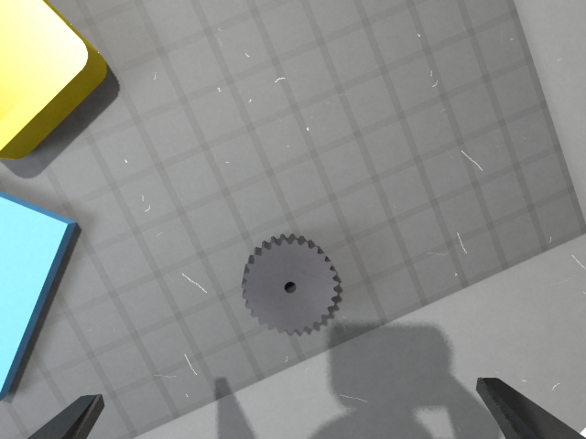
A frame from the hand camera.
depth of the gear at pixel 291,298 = 17cm
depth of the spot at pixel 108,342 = 18cm
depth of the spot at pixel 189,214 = 18cm
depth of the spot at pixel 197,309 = 19cm
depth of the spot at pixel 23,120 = 15cm
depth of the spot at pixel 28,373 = 18cm
